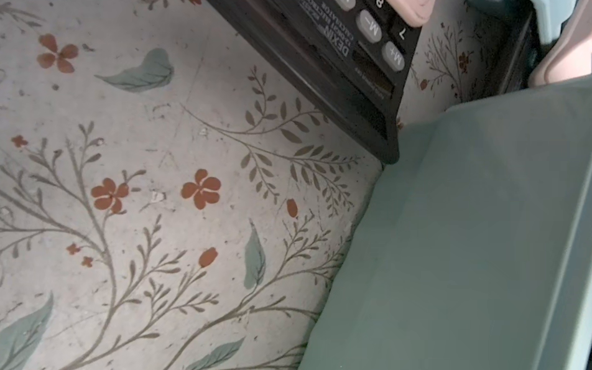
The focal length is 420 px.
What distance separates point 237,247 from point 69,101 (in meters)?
0.09

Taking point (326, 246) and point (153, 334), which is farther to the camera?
point (326, 246)

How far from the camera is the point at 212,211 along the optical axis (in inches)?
7.94

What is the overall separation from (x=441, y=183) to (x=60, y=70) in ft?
0.52

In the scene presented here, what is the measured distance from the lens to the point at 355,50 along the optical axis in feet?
0.70

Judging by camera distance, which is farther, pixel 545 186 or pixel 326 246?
pixel 326 246

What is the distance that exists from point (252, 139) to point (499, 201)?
0.387 ft

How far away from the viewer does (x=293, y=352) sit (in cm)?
22.6

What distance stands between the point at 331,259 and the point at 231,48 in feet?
0.38

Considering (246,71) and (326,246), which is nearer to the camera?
(246,71)

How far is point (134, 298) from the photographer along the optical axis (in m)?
0.18

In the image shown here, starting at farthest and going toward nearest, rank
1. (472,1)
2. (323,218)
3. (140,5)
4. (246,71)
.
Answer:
(472,1) > (323,218) > (246,71) > (140,5)

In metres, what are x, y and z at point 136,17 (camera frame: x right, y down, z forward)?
(-0.060, -0.061, 0.184)

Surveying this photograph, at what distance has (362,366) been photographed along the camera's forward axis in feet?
0.58

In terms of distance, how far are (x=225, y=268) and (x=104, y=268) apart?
0.05 m

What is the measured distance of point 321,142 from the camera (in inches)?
9.24

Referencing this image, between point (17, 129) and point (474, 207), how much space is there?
0.559 feet

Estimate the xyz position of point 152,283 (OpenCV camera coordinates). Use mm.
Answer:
(-58, 40, 188)

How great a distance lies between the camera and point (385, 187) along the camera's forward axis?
237 mm

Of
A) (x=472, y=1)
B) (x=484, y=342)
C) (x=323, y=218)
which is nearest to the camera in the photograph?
(x=484, y=342)

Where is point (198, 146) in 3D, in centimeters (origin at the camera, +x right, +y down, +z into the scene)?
(-4.1, -1.5, 19.8)

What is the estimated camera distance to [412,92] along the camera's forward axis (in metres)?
0.28

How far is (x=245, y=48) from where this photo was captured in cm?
20.9
